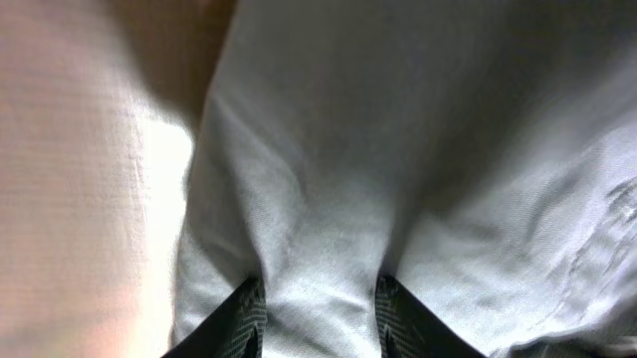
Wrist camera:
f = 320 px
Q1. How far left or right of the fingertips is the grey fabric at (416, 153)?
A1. Around 1.2 inches to the right.

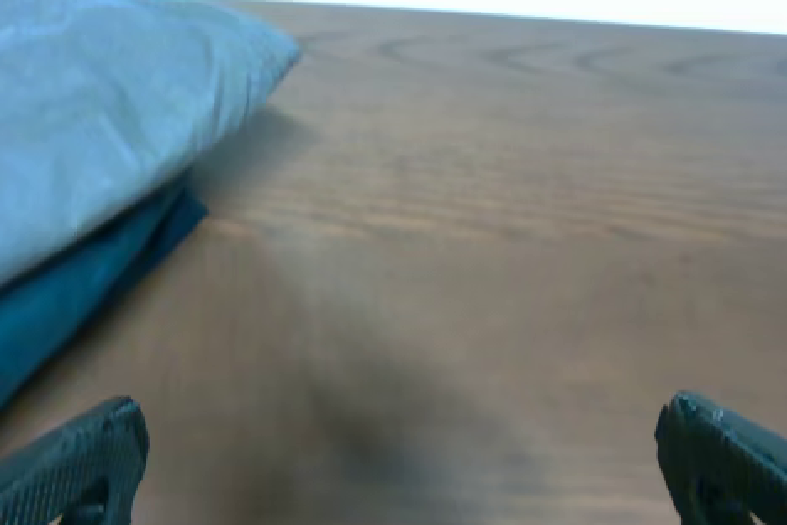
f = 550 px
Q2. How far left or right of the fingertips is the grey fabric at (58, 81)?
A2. Around 6.6 inches to the left.

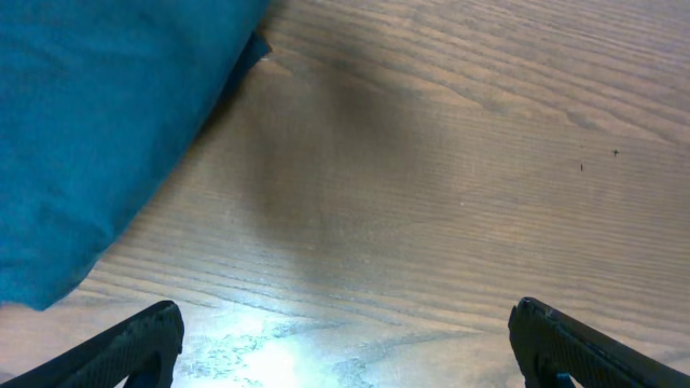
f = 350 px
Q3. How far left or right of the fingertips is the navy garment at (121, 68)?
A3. Around 4.6 inches to the left.

